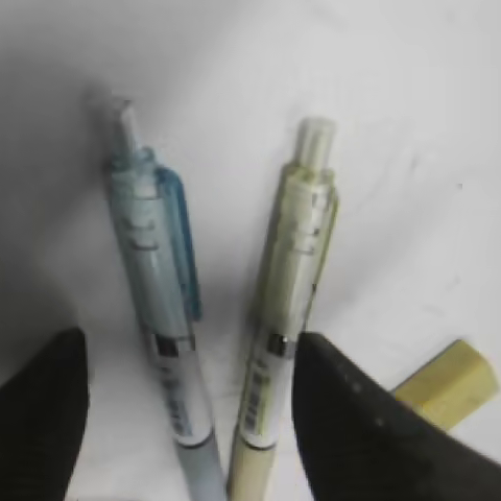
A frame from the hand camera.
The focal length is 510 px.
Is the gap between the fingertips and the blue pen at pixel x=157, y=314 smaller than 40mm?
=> Yep.
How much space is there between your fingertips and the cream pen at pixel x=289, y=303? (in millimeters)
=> Around 29mm.
